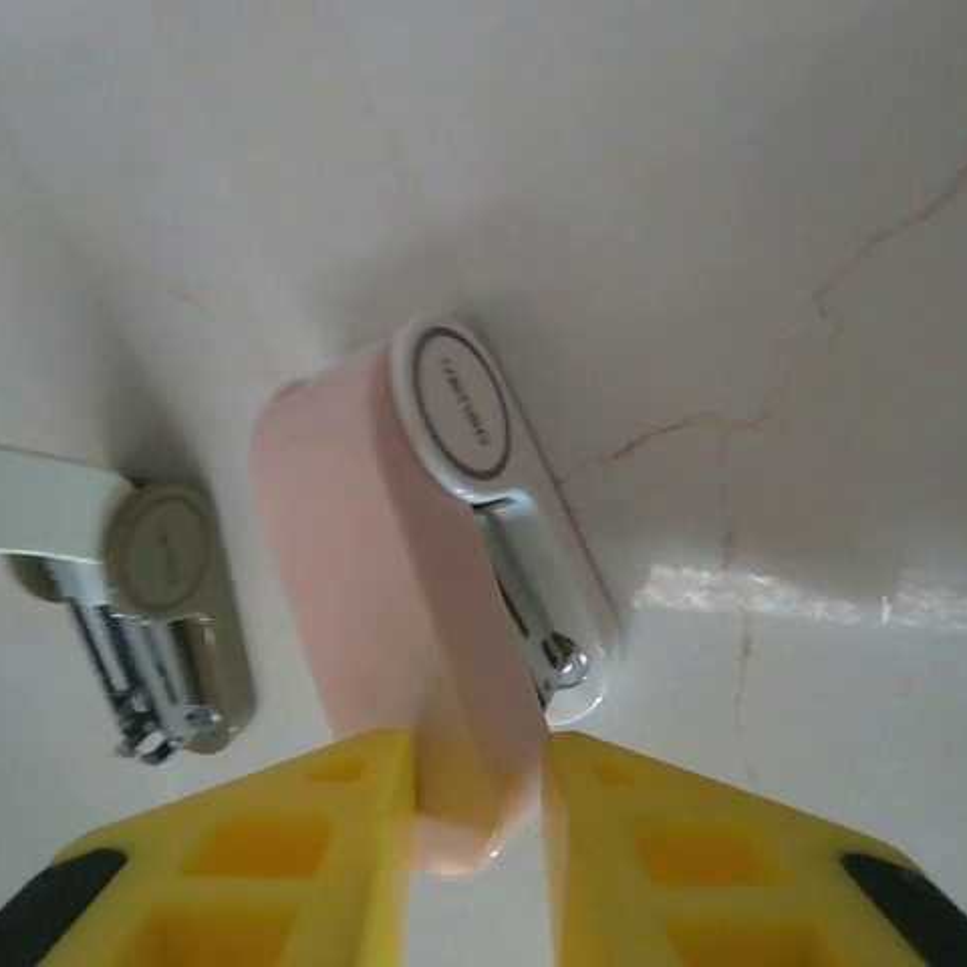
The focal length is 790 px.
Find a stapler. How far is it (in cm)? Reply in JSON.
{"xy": [454, 613], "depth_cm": 9.2}
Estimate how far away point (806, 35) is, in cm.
8.5
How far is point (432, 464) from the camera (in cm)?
9.5
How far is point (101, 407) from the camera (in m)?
0.153
